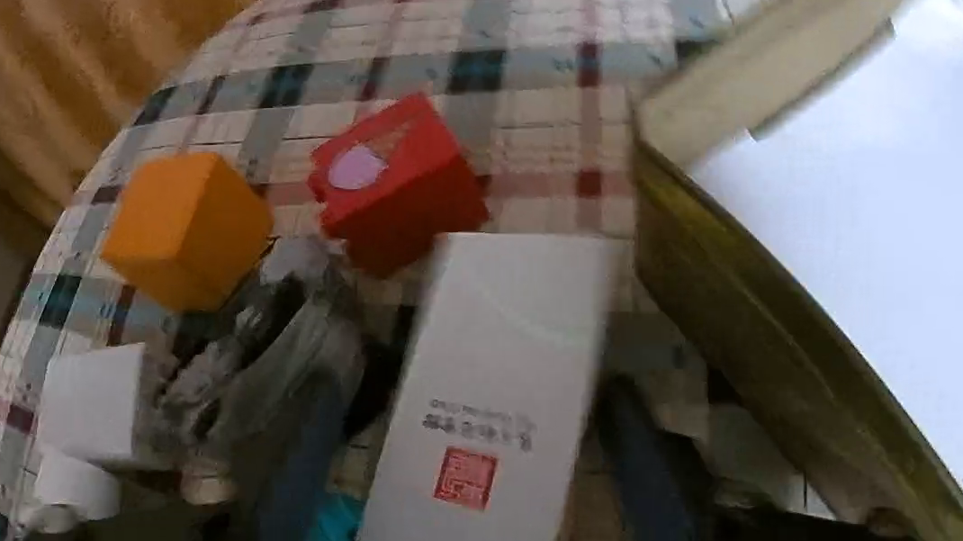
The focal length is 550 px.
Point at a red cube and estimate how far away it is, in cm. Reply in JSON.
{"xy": [400, 186], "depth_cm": 14.0}
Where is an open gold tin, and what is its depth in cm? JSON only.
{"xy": [723, 268], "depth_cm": 9.4}
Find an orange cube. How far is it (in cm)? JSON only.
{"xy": [186, 229], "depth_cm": 14.6}
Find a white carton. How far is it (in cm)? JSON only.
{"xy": [497, 413], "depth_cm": 11.0}
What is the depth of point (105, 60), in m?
0.546
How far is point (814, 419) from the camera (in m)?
0.084
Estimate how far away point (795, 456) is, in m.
0.101
